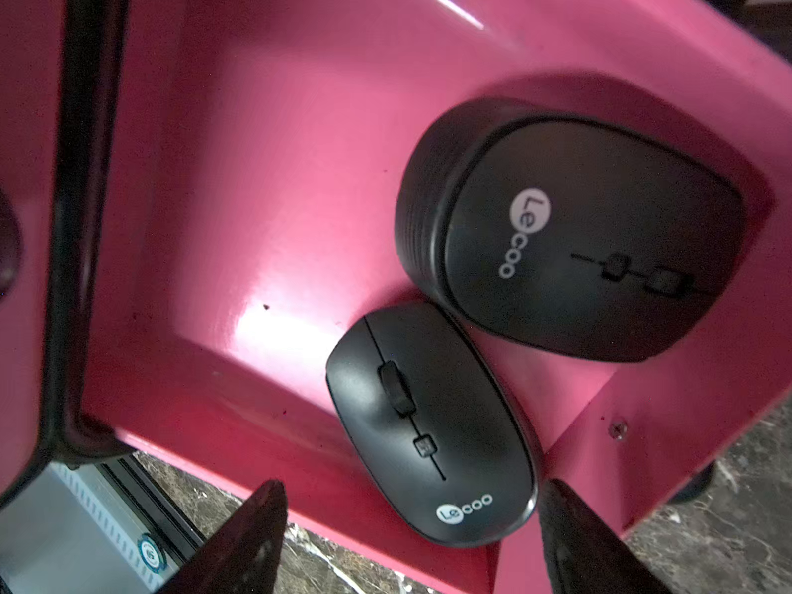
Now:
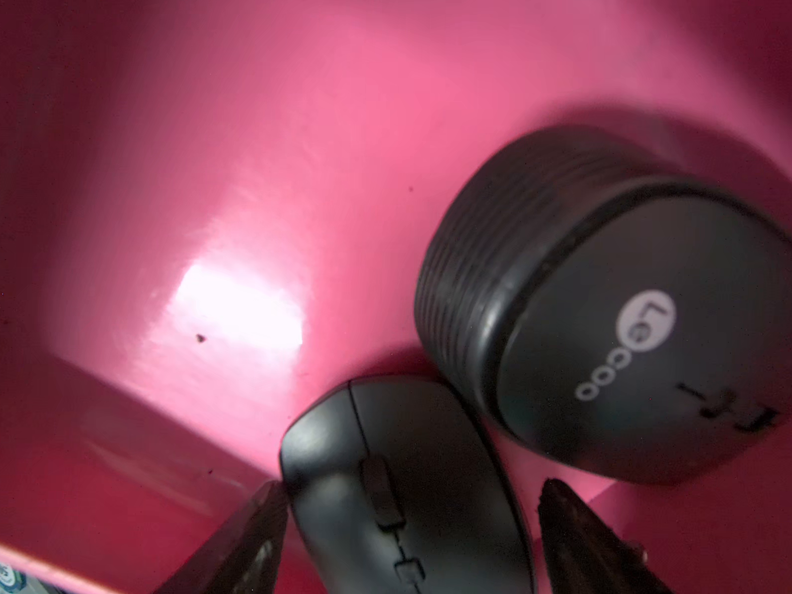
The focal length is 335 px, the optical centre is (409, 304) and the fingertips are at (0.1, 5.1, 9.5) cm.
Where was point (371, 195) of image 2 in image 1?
[360, 181]
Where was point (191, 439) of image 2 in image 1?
[269, 387]
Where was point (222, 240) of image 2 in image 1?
[271, 234]
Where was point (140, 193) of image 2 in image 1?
[220, 214]
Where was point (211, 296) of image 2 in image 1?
[269, 275]
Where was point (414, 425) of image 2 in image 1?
[414, 339]
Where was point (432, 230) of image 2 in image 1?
[397, 192]
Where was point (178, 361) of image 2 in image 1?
[254, 327]
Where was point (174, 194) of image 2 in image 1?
[239, 209]
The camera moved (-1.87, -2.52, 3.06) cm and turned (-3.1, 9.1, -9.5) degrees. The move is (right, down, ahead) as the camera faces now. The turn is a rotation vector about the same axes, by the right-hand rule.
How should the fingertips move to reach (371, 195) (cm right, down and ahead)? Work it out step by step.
Same point in image 1: (360, 181)
Lens distortion: small, but non-square pixels can throw off triangulation
Depth by eye ≈ 7.7 cm
Right of the camera ≈ -0.9 cm
Down from the camera ≈ -2.3 cm
Offset = (right, down, depth) - fingertips = (-0.9, -2.3, 7.7) - (0.1, 5.1, 9.5) = (-1.0, -7.4, -1.8) cm
Between the fingers? no
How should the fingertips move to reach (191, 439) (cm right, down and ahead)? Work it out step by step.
Same point in image 1: (269, 387)
Lens distortion: small
With the camera's turn undone = (269, 387) rotated by (3.1, -9.1, 9.5) degrees = (192, 344)
Disparity in y = 344 - 439 = -95 px
Pixels from centre = 344 - 304 = 40 px
Depth = (focal length * move down - pixels from centre * move ahead) / disparity = (335 * (-2.52) - 40 * 3.06) / (-95) = (-844.2 - 122.4) / (-95) = -966.6 / (-95) = 10.2 cm
Right of the camera ≈ -6.7 cm
Down from the camera ≈ 3.8 cm
Offset = (right, down, depth) - fingertips = (-6.7, 3.8, 10.2) - (0.1, 5.1, 9.5) = (-6.8, -1.3, 0.7) cm
Between the fingers? no
